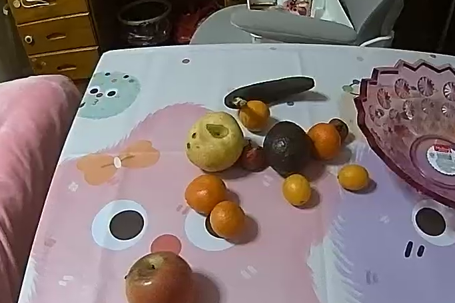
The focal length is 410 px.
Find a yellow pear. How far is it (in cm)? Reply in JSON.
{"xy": [215, 141], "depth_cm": 46.6}
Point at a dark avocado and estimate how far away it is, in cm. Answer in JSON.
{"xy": [286, 148], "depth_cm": 46.4}
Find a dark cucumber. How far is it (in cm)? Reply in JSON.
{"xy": [270, 91], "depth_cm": 56.0}
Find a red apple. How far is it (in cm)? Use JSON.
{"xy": [160, 290], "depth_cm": 36.4}
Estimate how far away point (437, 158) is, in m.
0.510
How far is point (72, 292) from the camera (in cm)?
41.7
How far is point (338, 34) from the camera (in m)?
0.686
